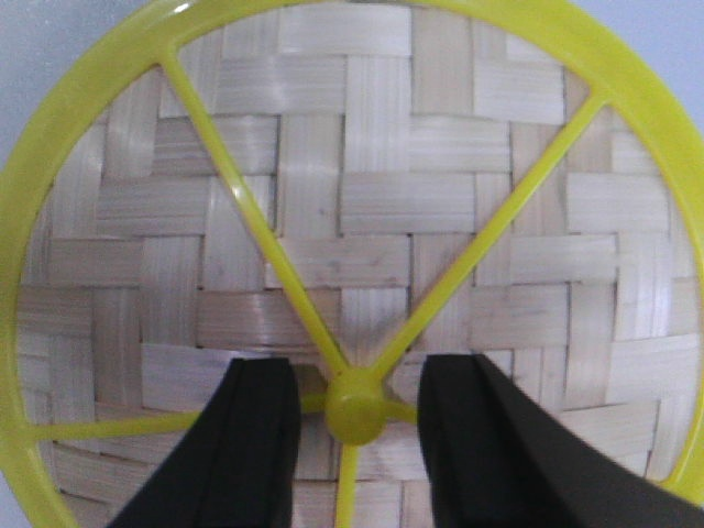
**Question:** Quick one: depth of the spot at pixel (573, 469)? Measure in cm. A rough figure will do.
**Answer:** 7 centimetres.

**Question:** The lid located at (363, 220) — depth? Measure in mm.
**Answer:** 131 millimetres.

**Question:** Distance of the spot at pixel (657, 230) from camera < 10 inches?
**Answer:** Yes.

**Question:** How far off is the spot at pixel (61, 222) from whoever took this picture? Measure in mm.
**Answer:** 141 millimetres.

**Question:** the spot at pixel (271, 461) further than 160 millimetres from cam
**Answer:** No.

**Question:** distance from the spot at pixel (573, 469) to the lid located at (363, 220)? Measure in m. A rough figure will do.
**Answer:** 0.07 metres.

